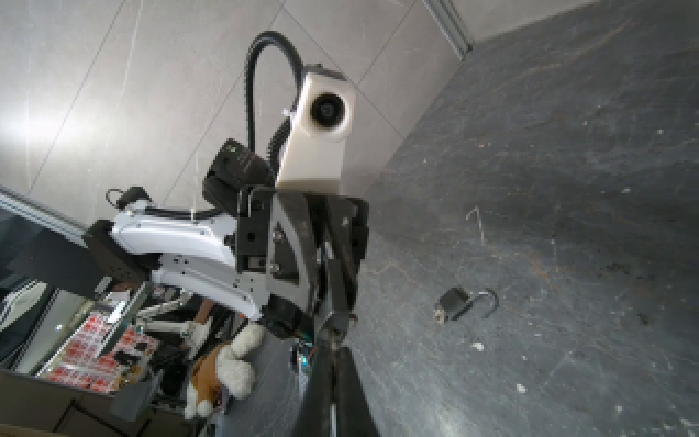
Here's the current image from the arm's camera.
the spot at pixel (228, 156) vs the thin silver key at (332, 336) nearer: the thin silver key at (332, 336)
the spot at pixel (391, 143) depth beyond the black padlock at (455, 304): 44.5 cm
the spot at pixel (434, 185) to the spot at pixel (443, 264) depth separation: 11.0 cm
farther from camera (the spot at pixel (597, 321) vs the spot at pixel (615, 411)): the spot at pixel (597, 321)
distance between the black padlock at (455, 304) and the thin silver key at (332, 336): 27.7 cm
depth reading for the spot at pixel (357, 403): 6.5 cm
